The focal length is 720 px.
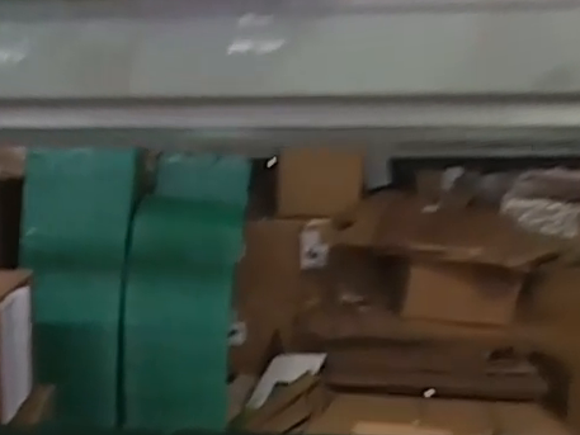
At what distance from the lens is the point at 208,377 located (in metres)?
2.690

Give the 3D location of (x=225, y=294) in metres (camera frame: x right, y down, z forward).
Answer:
(-0.253, 0.297, 2.720)

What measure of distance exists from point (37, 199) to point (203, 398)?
96.9 centimetres

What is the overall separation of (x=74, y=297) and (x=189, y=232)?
0.489 m

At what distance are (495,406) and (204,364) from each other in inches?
41.05

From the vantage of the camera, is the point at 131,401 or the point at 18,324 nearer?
the point at 18,324

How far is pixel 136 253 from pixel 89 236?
18.1cm

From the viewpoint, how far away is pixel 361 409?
8.671 feet

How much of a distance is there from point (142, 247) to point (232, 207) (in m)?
0.360

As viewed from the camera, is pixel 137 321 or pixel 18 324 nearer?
pixel 18 324

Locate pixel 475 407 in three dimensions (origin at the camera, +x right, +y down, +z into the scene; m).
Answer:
(0.650, 0.695, 2.717)

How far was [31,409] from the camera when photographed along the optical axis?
181.2cm

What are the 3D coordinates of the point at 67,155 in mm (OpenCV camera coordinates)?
(-779, -218, 2443)

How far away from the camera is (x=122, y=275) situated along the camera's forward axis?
254.8cm

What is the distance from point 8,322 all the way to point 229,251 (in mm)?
1083

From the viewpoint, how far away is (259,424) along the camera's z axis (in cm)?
256.6

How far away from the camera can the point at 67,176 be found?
2.468 metres

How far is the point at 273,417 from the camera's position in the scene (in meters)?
2.584

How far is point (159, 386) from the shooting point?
263.0cm

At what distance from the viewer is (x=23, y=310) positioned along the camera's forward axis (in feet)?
5.646
